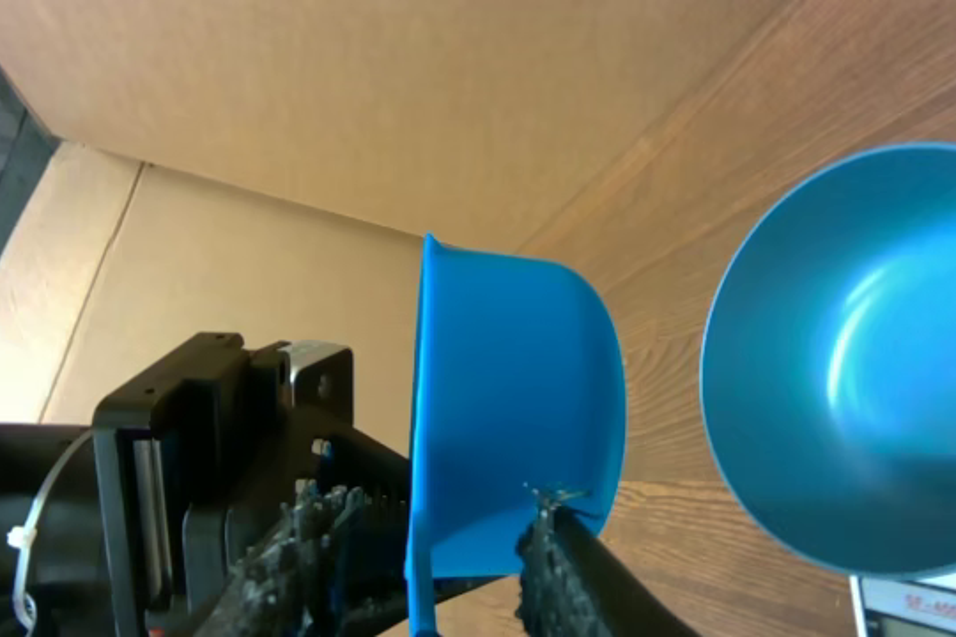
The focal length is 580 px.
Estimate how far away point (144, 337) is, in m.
0.845
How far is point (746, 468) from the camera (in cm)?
28.0
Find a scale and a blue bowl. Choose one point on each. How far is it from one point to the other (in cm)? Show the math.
Scale: pixel (953, 604), depth ≈ 24.6 cm
Blue bowl: pixel (859, 363), depth ≈ 28.6 cm
Difference across the image ≈ 10.1 cm
Depth difference = 28.6 − 24.6 = 4.0 cm
Straight-line distance = √(difference across the image² + depth difference²) = √(10.1² + 4.0²) = 10.9 cm
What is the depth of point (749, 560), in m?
0.377
